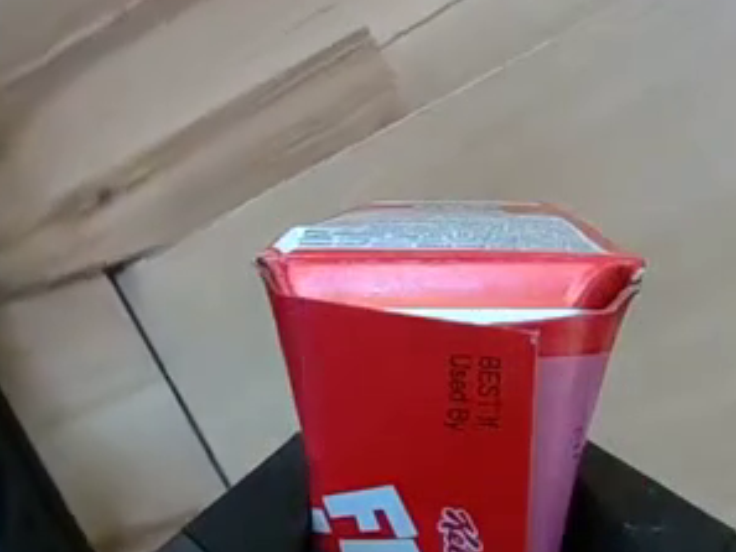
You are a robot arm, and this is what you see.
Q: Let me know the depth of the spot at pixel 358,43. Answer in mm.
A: 267 mm
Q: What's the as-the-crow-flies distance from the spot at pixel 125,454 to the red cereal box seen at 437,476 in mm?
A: 248 mm
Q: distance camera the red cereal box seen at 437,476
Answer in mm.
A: 78 mm
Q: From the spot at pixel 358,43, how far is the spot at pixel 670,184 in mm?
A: 110 mm
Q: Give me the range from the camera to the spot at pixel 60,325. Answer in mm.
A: 296 mm
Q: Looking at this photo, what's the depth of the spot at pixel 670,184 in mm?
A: 221 mm
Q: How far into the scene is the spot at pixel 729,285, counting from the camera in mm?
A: 222 mm
